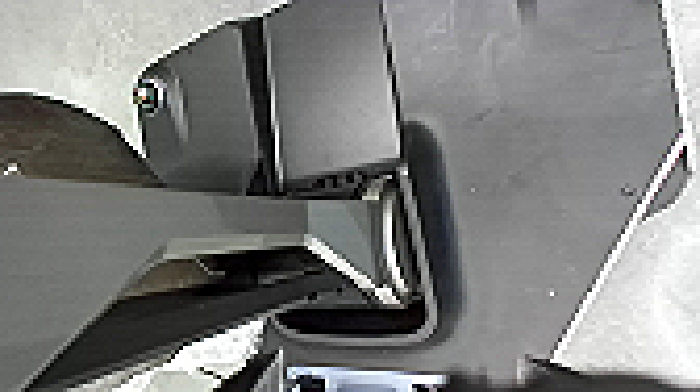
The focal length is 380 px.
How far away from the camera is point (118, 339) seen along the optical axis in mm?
155

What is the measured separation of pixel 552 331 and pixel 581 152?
0.539 ft

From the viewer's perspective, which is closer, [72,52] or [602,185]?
[602,185]

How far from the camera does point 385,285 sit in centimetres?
33.4

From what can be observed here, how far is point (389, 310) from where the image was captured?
0.413 meters

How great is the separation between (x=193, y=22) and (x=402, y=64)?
63.3 cm

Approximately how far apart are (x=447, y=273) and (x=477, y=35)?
232mm

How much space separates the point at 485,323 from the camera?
0.366 metres

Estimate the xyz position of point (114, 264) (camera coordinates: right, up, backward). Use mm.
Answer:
(-90, -26, -144)

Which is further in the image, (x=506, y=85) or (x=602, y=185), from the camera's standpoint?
(x=506, y=85)

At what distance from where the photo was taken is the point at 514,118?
0.350 metres

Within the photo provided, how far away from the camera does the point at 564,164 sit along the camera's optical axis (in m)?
0.335

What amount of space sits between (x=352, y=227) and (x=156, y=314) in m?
0.171

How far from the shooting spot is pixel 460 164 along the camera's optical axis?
0.368 m

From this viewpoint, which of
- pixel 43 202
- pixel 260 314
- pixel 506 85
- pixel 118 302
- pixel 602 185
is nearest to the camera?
pixel 43 202

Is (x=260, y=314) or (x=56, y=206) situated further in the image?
(x=260, y=314)

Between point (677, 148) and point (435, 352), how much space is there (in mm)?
278

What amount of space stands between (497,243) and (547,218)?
1.93 inches

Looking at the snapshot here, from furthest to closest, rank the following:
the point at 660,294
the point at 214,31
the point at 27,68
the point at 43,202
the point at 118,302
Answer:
the point at 27,68, the point at 660,294, the point at 214,31, the point at 118,302, the point at 43,202

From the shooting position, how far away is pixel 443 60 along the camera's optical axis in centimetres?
37.3

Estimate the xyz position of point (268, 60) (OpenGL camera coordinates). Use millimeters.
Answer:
(-110, 186, -518)

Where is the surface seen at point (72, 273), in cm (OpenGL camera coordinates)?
(-9.6, -2.7, -13.1)

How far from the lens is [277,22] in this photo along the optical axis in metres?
0.519
